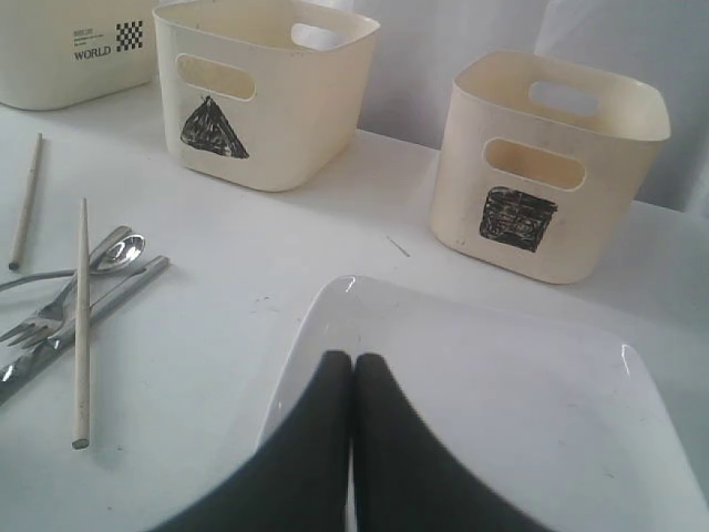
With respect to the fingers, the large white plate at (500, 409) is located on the right.
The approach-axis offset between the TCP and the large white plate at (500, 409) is 19 centimetres.
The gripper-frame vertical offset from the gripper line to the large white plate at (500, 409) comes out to 15 centimetres down.
